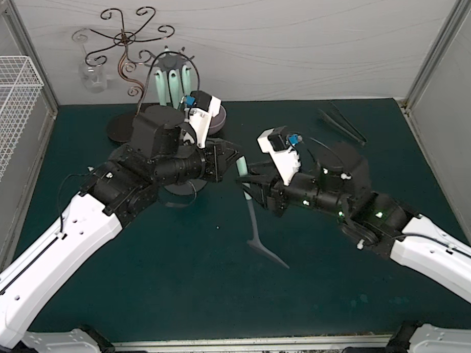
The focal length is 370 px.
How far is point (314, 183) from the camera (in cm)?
60.9
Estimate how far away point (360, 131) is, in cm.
115.5
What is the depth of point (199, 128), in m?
0.62
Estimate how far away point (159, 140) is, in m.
0.52
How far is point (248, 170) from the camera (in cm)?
70.6
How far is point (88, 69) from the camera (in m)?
1.00
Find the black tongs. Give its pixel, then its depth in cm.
(353, 133), 115.9 cm
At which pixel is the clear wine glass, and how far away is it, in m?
(90, 75), 1.007 m
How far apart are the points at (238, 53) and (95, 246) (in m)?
0.84
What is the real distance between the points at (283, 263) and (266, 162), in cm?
25.9
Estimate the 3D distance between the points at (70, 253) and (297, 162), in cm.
36.3
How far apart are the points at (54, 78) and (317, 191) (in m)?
0.94
